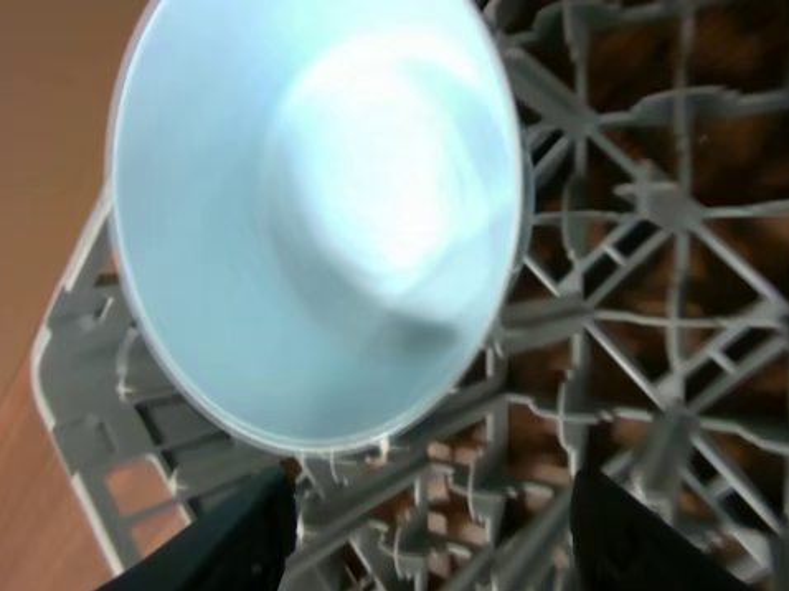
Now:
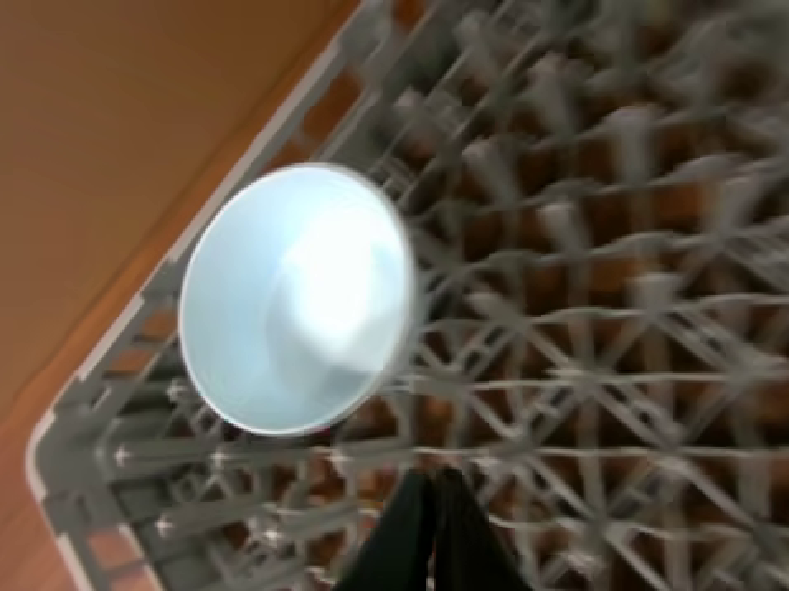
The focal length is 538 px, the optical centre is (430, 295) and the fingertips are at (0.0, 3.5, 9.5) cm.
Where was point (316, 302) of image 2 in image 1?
[351, 188]
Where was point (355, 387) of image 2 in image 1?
[431, 352]
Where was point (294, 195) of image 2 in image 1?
out of view
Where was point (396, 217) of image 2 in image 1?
[486, 32]
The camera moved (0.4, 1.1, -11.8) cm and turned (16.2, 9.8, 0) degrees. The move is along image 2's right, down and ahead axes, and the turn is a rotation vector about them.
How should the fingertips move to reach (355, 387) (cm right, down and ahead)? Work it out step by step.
Match in image 1: (431, 352)
Lens distortion: small
Corrected for the turn = (431, 352) rotated by (-16.2, -9.8, 0) degrees = (334, 518)
Shift in y = 518 − 387 = 131 px
Pixels from centre = 518 − 295 = 223 px
Depth = (focal length × move down − pixels from centre × move ahead) ÷ shift = (538 × 1.1 − 223 × (-11.8)) ÷ 131 = (591.8 − (-2631.4)) ÷ 131 = 3223.2 ÷ 131 = 24.6 cm
Right of the camera = (x − centre x) × depth ÷ focal length = (355 − 430) × 24.6 ÷ 538 = -3.4 cm
Down from the camera = (y − centre y) × depth ÷ focal length = (387 − 295) × 24.6 ÷ 538 = 4.2 cm
Offset = (right, down, depth) − fingertips = (-3.4, 4.2, 24.6) − (0.0, 3.5, 9.5) = (-3.4, 0.7, 15.1) cm
Between the fingers? no
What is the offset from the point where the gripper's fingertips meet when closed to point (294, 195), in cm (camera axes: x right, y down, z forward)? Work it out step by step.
Match in image 1: out of view, so can't triangulate
Estimated depth ≈ 25.0 cm
Right of the camera = (x − centre x) × depth ÷ focal length = (294 − 430) × 25.0 ÷ 538 = -6.3 cm
Down from the camera = (y − centre y) × depth ÷ focal length = (195 − 295) × 25.0 ÷ 538 = -4.6 cm
Offset = (right, down, depth) − fingertips = (-6.3, -4.6, 25.0) − (0.0, 3.5, 9.5) = (-6.3, -8.1, 15.5) cm
Between the fingers? no
